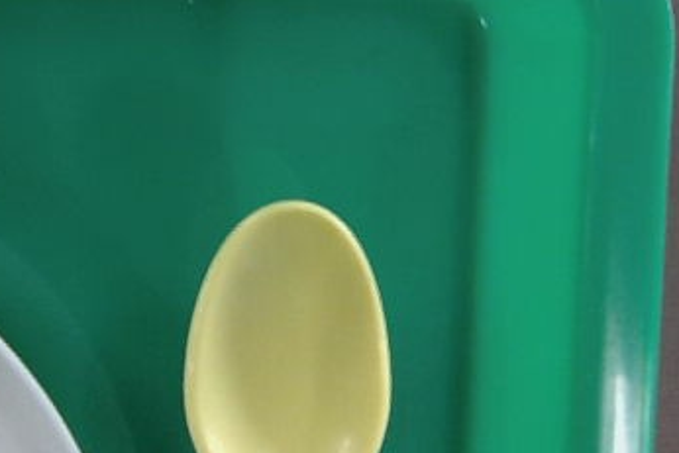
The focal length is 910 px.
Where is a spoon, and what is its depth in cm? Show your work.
Location: (289, 367)
Opposite edges: (185, 382), (389, 382)
Span in the image = 389 - 185 = 204 px
Physical span ≈ 3.4 cm
Depth = focal length * physical span / span in the image = 910 * 3.4 / 204 = 15.2 cm
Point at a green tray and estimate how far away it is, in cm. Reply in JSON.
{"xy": [32, 51], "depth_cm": 18.6}
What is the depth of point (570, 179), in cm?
16.8
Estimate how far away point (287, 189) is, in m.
0.19
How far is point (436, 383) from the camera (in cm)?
18.9
